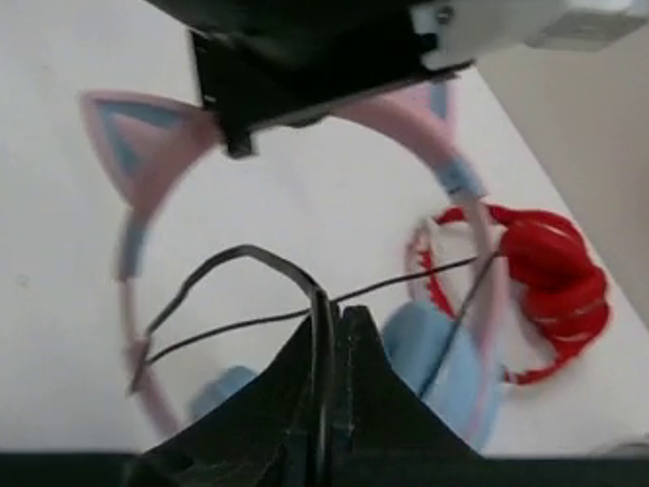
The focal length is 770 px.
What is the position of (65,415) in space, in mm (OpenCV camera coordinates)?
(-158, 106, 481)

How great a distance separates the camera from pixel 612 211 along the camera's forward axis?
0.839 meters

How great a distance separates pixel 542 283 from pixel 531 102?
0.266 metres

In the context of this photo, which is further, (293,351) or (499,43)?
(499,43)

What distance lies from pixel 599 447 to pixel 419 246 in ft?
0.840

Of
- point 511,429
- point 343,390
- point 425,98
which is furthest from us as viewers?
point 511,429

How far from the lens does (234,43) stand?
25.3 centimetres

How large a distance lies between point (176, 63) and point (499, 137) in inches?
15.52

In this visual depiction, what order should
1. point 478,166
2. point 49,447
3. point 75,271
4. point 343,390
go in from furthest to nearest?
point 478,166 → point 75,271 → point 49,447 → point 343,390

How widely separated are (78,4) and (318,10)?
21.22 inches

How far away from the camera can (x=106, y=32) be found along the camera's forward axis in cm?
65.7

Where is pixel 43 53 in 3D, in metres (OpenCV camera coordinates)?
(-0.221, -0.151, 0.613)

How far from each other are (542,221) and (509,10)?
50.5cm

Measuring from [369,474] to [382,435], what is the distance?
0.051 meters

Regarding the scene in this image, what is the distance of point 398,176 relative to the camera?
2.475 feet

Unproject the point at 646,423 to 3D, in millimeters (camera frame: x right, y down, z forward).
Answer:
(323, 181, 753)

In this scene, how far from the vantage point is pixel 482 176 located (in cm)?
82.6

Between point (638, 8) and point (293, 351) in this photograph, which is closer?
point (293, 351)

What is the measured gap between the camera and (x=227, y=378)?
0.529 metres

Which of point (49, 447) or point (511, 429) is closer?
point (49, 447)

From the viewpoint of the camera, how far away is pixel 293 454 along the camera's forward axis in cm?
7.8

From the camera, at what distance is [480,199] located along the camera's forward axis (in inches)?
13.97

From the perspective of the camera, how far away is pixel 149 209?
0.327m
